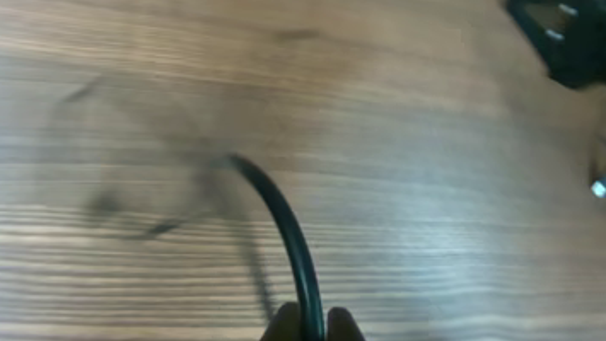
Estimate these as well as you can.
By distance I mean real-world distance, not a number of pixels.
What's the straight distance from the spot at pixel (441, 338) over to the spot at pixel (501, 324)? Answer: Roughly 0.080 meters in a straight line.
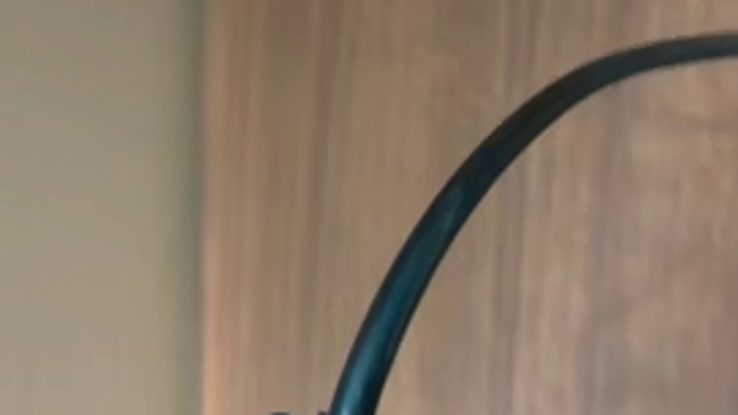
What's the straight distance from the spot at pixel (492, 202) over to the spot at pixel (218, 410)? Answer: Roughly 0.247 meters in a straight line.
